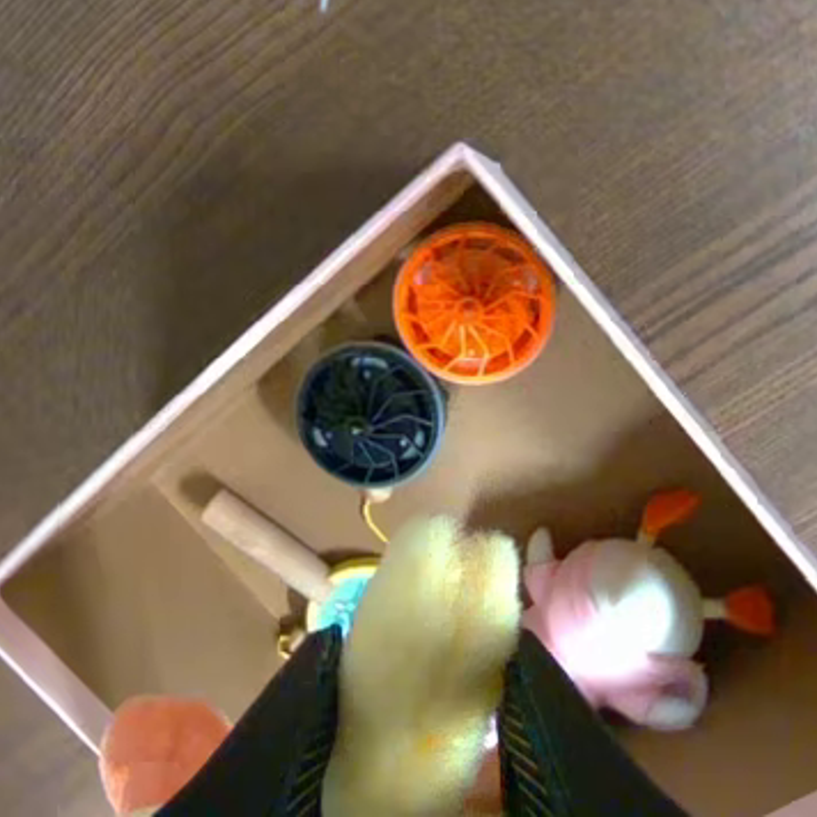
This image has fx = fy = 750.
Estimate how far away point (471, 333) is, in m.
0.235
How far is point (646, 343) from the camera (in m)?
0.257
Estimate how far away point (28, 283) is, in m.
0.288
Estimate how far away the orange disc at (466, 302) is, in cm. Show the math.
Physical size ≈ 5.1 cm
Edges: (393, 302), (554, 302)
Size in the image = 554 − 393 = 161 px
Depth = focal length × physical size ÷ size in the image = 750 × 5.1 ÷ 161 = 23.8 cm
